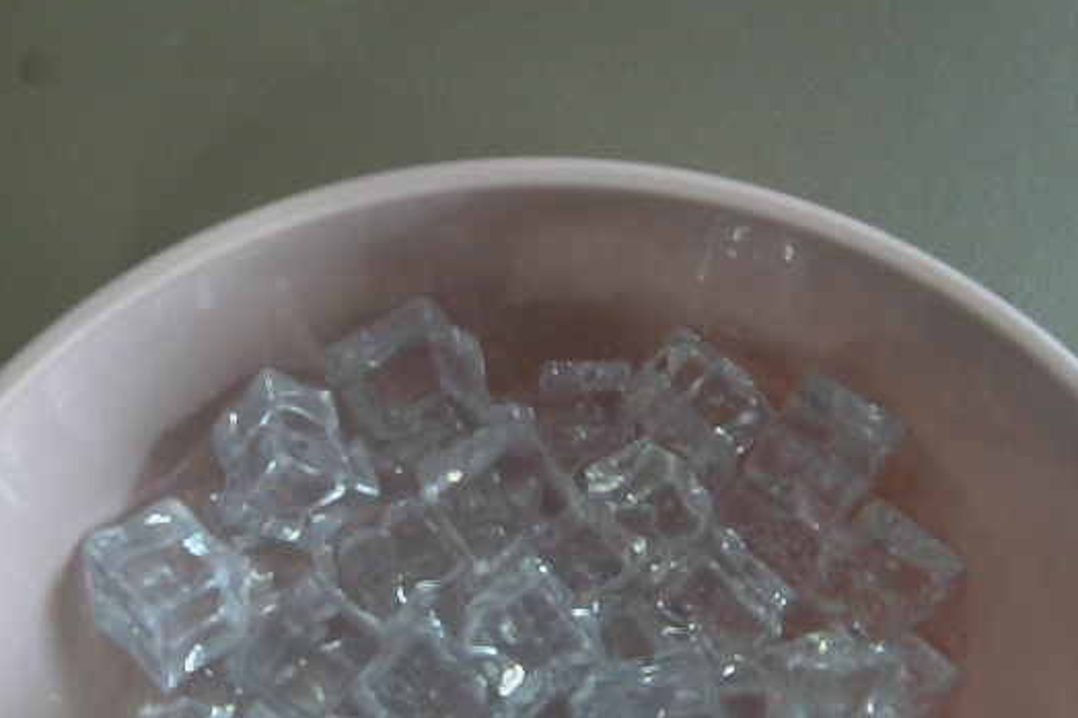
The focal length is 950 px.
the ice at (x=165, y=583) depth value (inches) = 7
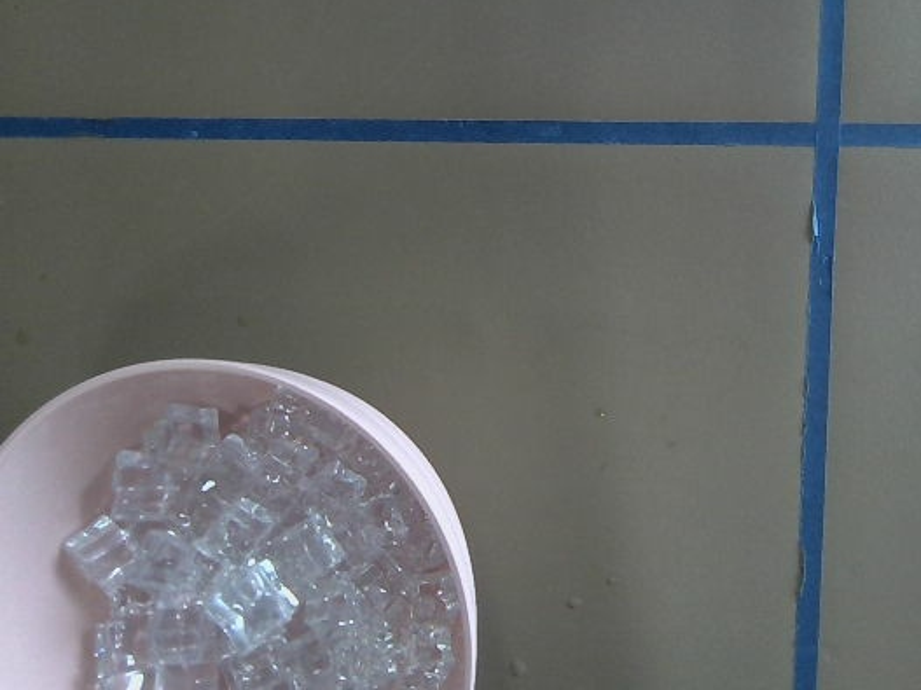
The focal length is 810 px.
the ice at (x=102, y=551) depth value (inches) = 14
